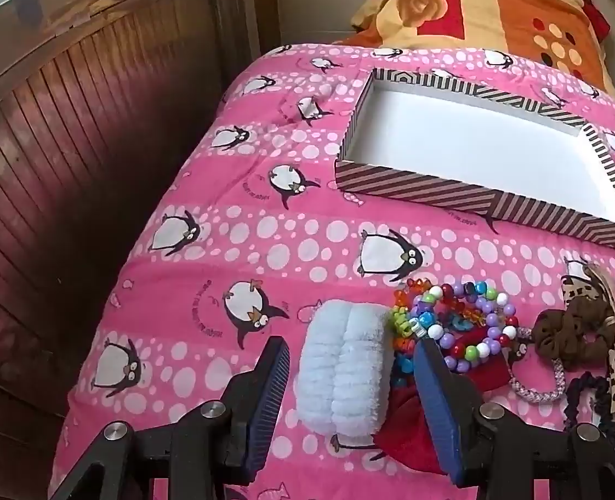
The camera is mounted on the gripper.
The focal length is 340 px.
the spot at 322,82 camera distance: 445 millimetres
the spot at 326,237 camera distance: 283 millimetres
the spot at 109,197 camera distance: 412 millimetres
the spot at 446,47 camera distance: 477 millimetres
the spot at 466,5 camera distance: 468 millimetres
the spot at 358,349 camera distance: 174 millimetres
